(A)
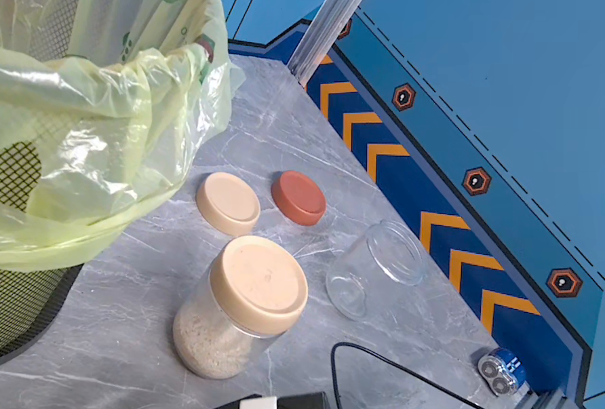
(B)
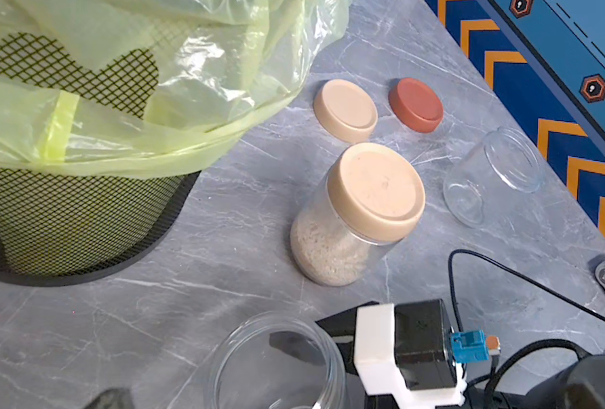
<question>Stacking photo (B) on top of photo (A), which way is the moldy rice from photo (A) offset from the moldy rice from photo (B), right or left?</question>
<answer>Left</answer>
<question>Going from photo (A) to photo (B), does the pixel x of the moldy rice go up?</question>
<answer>Yes</answer>
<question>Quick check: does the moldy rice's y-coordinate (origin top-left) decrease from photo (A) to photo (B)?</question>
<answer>Yes</answer>
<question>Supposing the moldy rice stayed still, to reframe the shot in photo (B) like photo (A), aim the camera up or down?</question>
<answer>Up</answer>
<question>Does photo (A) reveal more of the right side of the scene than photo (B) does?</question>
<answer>Yes</answer>
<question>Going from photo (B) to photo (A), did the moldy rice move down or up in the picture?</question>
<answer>Down</answer>
